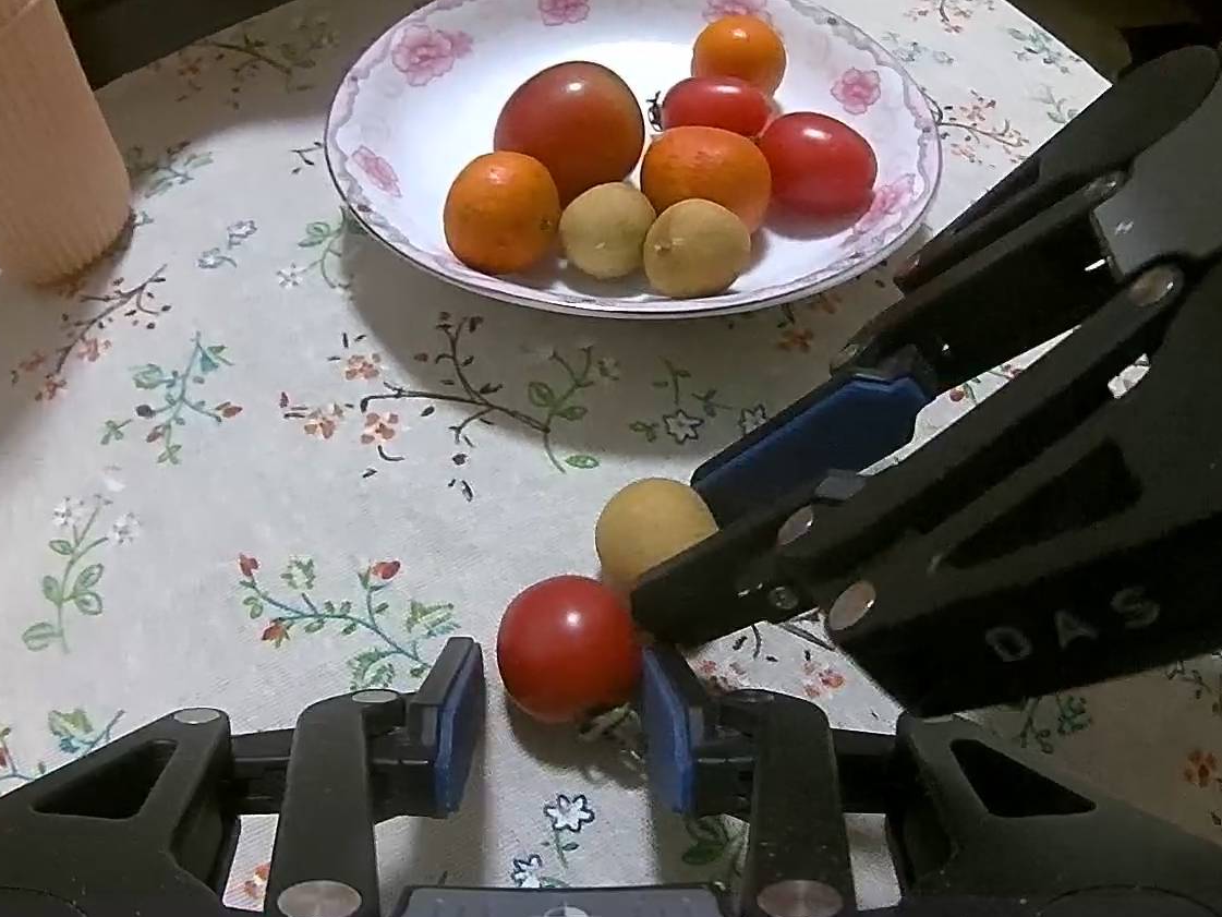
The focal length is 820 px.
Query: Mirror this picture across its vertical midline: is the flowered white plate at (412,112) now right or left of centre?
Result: right
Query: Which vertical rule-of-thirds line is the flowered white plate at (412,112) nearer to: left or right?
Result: left
